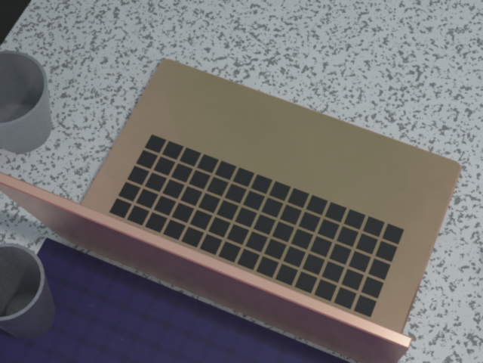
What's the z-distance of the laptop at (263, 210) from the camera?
81.4 centimetres
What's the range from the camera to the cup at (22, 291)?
79.0 centimetres
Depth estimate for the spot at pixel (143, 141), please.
85.1 centimetres
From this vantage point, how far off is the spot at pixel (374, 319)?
76.5 centimetres
